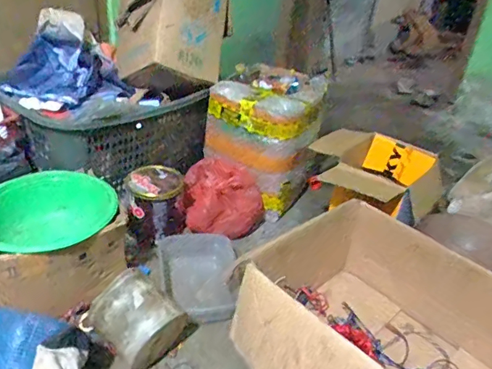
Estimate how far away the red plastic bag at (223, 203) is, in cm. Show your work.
Opposite edges: (229, 161), (229, 239)
Real size ≈ 21.5 cm
Apparent size = 239 − 161 = 78 px
Focal length ≈ 460 px
Depth = focal length × real size / apparent size = 460 × 21.5 / 78 = 126.8 cm
